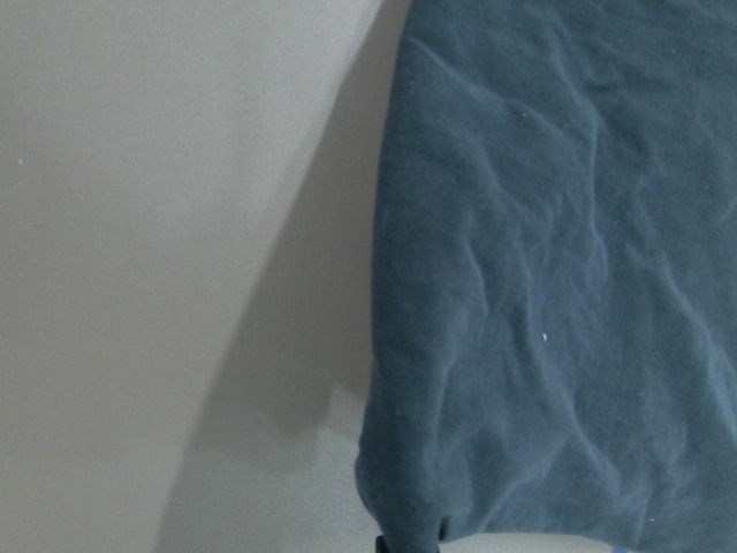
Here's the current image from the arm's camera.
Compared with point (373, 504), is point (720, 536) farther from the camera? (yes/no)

yes

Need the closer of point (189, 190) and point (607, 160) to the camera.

That would be point (189, 190).

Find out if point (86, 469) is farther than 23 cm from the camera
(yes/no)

no

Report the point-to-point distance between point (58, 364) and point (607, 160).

Straight line: 20.9 cm.

